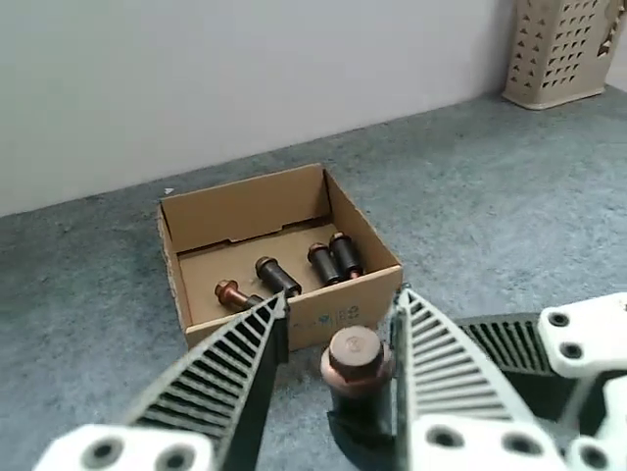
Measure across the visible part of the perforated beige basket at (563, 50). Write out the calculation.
True size ≈ 15.7 cm
Edges: (509, 54), (614, 54)
Size in pixels = 614 - 509 = 105 px
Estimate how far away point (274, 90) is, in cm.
50.9
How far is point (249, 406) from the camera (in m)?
0.093
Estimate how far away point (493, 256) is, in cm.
38.6
